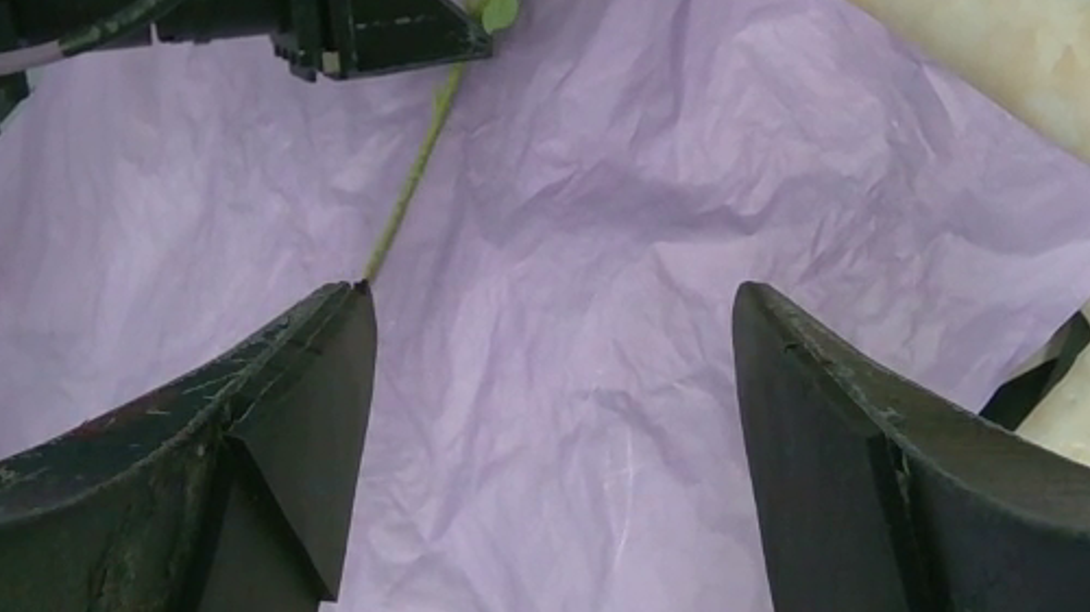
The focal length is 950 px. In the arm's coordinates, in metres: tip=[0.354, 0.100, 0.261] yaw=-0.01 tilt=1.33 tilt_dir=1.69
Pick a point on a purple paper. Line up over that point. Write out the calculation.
Purple paper: pixel (709, 140)
Where the gripper would land: (854, 468)
Error right in the picture ~ -0.038 m
Error up in the picture ~ 0.131 m
Picture right, in the arm's axes = (cos(yaw), sin(yaw)) = (cos(-0.01), sin(-0.01)) = (1.000, -0.010)
Picture up, in the arm's axes = (-sin(yaw), cos(yaw)) = (0.010, 1.000)
Move = error right * picture right + error up * picture up = -0.038 * (1.000, -0.010) + 0.131 * (0.010, 1.000) = (-0.037, 0.131) m
New position = tip + move = (0.354, 0.100) + (-0.037, 0.131) = (0.317, 0.231) m
Distance to move = sqrt((-0.037)**2 + 0.131**2) = 0.136 m
Already lined up (within 0.02 m)? 0.136 >= 0.02, so no
